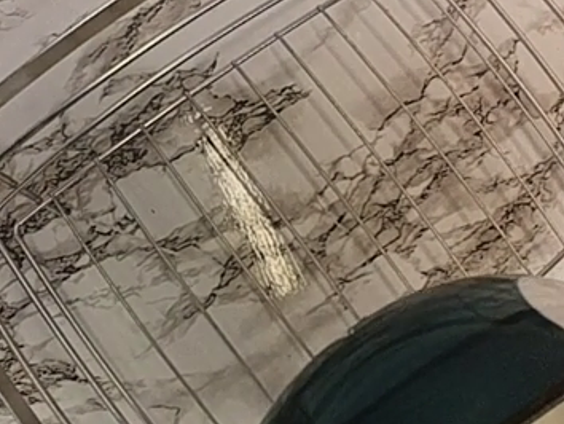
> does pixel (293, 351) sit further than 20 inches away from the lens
no
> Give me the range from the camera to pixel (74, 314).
approximately 11.0 inches
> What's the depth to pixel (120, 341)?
approximately 11.0 inches
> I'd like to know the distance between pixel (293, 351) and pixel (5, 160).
approximately 8.0 inches
